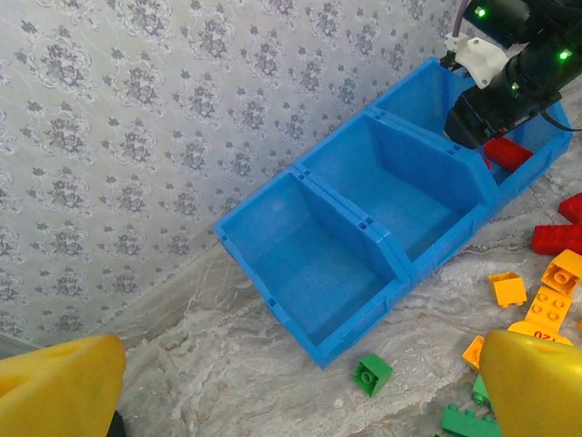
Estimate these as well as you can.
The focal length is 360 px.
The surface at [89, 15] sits 40.3 cm from the camera.
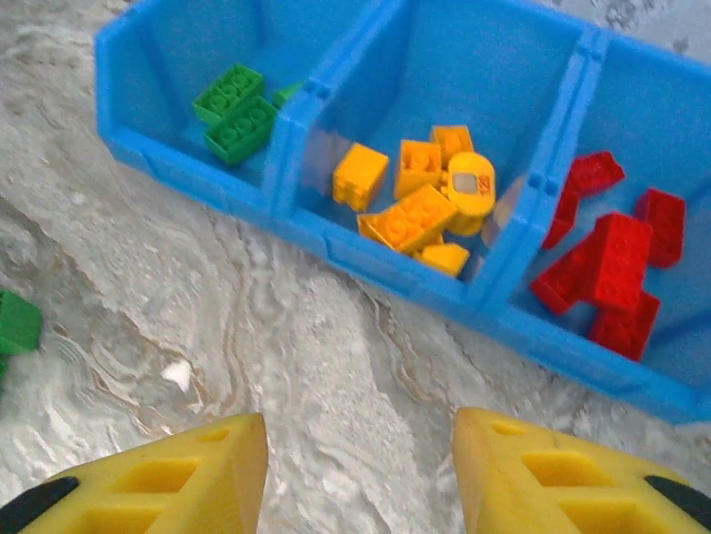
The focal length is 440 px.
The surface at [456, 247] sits 32.2 cm from the camera.
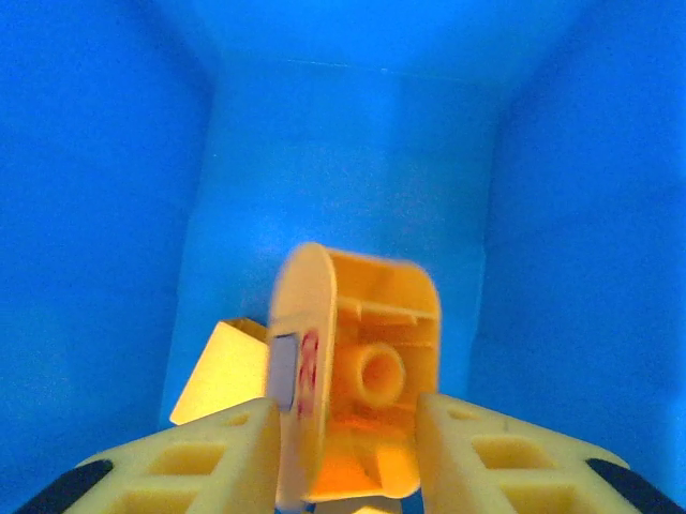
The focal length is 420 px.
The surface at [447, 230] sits 17.5 cm from the camera.
